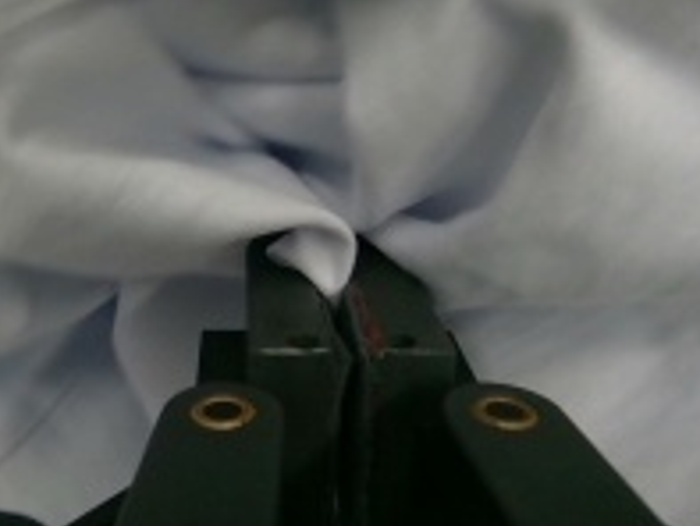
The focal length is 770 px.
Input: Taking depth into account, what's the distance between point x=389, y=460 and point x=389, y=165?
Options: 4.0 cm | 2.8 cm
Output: 4.0 cm
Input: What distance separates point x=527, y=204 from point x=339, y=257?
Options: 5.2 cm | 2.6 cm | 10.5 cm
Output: 2.6 cm
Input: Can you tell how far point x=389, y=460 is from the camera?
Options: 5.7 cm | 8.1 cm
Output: 8.1 cm
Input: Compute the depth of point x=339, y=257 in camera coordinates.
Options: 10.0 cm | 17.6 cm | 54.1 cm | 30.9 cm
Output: 10.0 cm
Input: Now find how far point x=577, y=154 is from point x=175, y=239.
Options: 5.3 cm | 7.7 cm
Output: 5.3 cm
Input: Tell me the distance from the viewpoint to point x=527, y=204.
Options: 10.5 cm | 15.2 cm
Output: 10.5 cm
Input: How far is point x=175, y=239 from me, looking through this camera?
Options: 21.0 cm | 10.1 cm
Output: 10.1 cm
